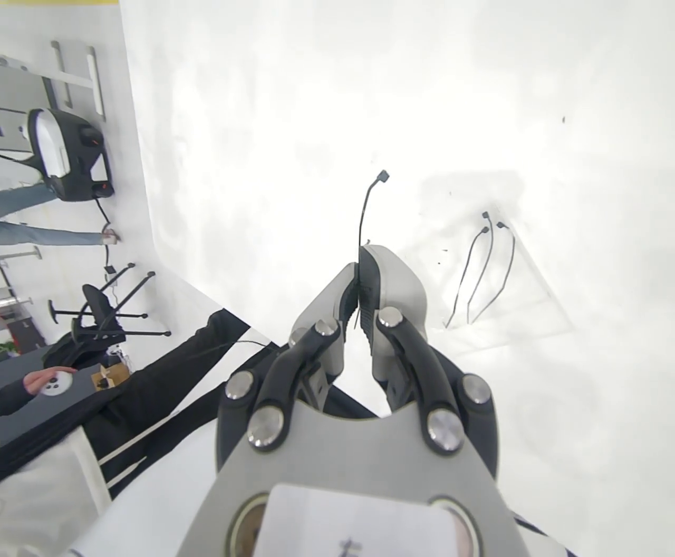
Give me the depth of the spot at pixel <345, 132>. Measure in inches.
8.8 in

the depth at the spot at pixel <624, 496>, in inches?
6.9 in

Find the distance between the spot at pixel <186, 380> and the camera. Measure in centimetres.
73.2 cm

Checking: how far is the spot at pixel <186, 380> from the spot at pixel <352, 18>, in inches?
37.2 in

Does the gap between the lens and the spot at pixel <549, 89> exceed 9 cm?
Yep

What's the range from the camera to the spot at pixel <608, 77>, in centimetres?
13.5 cm

